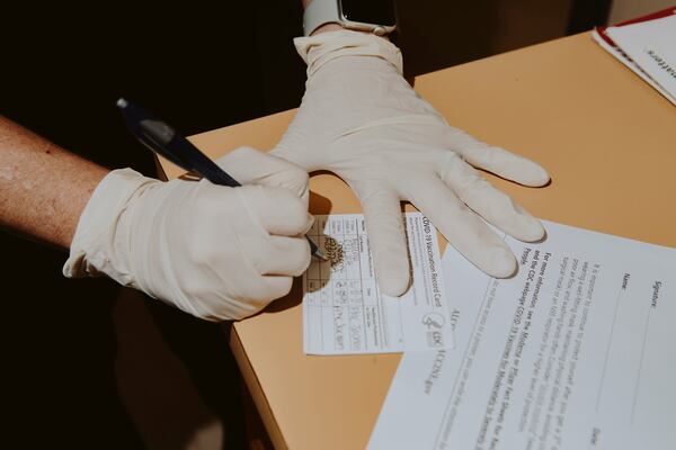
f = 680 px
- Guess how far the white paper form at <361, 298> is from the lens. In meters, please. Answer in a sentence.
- Measured from the camera, the white paper form at <361, 298> is 0.398 m away.
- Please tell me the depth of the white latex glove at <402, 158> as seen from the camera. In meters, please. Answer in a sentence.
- In this image, the depth of the white latex glove at <402, 158> is roughly 0.460 m.
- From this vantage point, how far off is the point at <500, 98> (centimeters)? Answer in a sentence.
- The estimated depth of the point at <500, 98> from the camera is 51.5 cm.
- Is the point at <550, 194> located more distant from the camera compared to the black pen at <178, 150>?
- yes
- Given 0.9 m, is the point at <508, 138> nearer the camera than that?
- yes
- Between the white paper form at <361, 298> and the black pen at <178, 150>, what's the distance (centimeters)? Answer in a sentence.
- The black pen at <178, 150> lies at a distance from the white paper form at <361, 298> of about 13.4 cm.
